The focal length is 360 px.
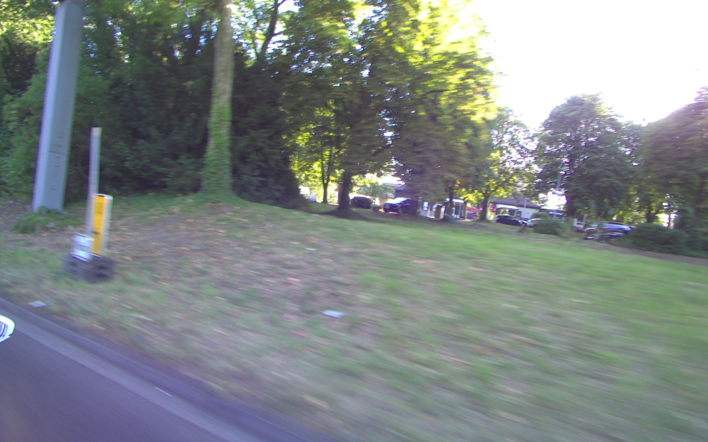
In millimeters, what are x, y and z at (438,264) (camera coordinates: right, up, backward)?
(1463, -577, -6443)

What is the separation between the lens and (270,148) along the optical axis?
521 inches

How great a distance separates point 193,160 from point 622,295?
38.6ft

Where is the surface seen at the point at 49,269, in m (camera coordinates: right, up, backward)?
(-4.72, -0.58, -5.61)

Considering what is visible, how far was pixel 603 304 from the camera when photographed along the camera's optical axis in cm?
492

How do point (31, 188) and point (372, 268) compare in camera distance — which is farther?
point (31, 188)

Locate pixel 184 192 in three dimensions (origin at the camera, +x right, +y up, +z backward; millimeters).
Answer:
(-5328, 1164, -11330)

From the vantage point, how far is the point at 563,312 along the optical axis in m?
4.78

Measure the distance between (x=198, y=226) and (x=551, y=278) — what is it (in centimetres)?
752

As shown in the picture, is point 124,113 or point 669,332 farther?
point 124,113

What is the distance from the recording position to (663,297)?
533cm

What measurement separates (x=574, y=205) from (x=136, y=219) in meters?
38.0

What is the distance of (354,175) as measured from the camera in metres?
16.3

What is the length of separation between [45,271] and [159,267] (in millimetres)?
1538

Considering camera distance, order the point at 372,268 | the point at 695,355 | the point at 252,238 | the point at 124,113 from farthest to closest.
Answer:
the point at 124,113 → the point at 252,238 → the point at 372,268 → the point at 695,355

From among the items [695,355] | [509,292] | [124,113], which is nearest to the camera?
[695,355]

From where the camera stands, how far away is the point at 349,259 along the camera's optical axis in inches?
260

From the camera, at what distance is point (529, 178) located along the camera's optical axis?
43831mm

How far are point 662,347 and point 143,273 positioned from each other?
23.4 ft

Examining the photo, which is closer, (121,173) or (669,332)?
(669,332)

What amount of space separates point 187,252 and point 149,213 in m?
3.26

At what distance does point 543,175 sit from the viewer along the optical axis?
36443 mm

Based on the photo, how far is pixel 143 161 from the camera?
1079 centimetres
